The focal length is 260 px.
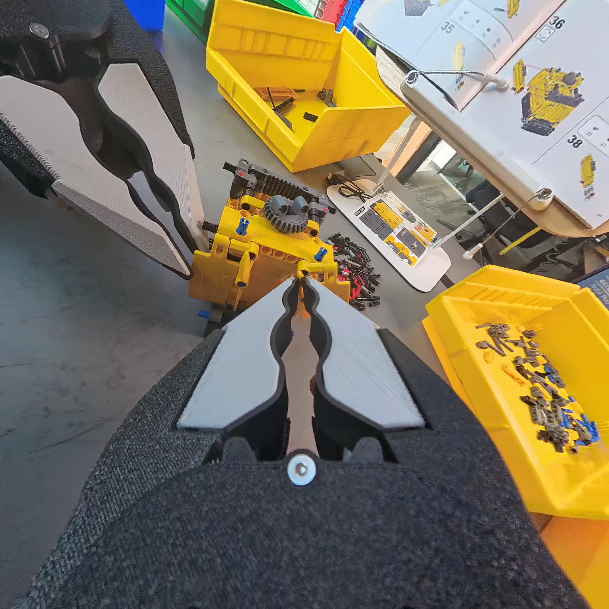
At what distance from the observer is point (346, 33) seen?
1.585 feet

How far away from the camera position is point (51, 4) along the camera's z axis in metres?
0.11

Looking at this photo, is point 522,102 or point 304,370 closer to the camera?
point 304,370

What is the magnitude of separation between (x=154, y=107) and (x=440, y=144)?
416.6cm

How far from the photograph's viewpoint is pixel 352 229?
1.264ft

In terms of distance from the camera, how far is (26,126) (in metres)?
0.10

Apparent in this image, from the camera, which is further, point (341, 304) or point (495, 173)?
point (495, 173)

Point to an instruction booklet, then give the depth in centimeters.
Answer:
(527, 82), 26.0 centimeters

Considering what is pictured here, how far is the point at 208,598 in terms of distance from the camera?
0.122 ft

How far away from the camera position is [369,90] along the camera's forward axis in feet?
1.63

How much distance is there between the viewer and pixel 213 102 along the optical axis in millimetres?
397

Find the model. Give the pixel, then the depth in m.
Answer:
(263,250), 0.149 m

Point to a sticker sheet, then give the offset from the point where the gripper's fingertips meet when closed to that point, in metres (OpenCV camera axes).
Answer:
(392, 227), offset (0.141, -0.110, 0.259)

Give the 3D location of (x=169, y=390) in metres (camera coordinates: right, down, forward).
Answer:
(-0.038, 0.024, 0.072)

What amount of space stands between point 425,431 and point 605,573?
0.817 ft

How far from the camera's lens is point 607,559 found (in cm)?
17.9

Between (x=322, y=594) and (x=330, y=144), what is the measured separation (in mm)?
448

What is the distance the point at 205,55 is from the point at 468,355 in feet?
2.15

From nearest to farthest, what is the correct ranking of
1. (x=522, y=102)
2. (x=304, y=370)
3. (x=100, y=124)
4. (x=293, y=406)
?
1. (x=100, y=124)
2. (x=293, y=406)
3. (x=304, y=370)
4. (x=522, y=102)

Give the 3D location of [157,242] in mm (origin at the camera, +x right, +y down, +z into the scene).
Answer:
(-73, -31, 128)
